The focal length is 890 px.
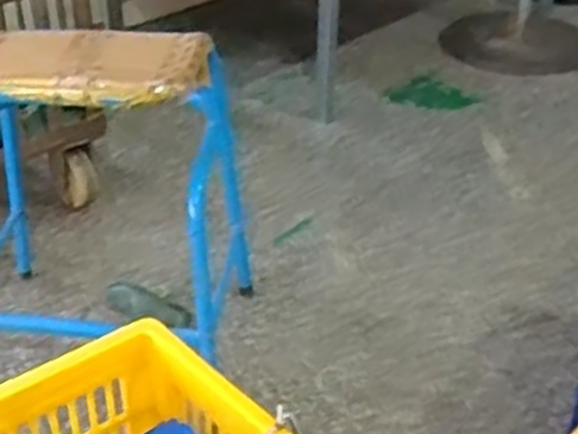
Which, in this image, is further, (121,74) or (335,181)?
(335,181)

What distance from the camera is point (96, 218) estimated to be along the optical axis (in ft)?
5.774

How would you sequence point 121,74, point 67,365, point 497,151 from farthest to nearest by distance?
point 497,151, point 121,74, point 67,365

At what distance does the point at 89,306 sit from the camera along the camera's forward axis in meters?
1.487

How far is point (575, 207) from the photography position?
1920mm

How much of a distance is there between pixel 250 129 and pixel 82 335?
2.947 feet

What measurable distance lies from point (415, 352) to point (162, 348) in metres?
0.738

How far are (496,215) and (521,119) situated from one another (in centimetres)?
46.6

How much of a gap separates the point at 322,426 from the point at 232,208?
383 millimetres

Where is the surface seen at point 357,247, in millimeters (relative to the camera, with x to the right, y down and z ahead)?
(128, 59, 1683)

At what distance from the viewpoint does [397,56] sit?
240.8 cm

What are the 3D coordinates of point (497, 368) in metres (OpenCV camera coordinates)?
(0.324, 0.235, 1.391)

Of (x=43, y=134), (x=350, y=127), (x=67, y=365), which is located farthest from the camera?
(x=350, y=127)

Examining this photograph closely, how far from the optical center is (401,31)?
2.403 m

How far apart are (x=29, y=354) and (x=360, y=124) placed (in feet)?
3.685

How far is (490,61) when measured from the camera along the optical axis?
2449mm

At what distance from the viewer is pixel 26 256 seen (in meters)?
1.521

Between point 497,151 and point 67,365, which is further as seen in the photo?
point 497,151

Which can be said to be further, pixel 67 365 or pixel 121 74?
pixel 121 74

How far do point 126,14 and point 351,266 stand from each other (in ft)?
4.442

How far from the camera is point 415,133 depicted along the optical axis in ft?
7.068

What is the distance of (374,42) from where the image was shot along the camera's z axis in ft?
8.158

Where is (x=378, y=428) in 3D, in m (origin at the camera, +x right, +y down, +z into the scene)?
(0.131, 0.308, 1.287)
